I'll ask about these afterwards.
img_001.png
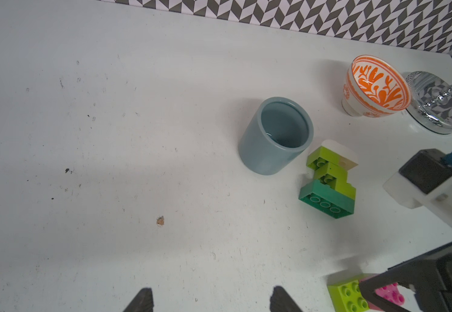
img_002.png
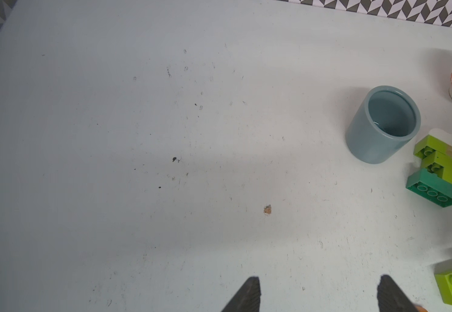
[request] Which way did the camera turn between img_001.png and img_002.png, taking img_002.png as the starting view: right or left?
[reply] right
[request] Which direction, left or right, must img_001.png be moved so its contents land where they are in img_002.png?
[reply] right
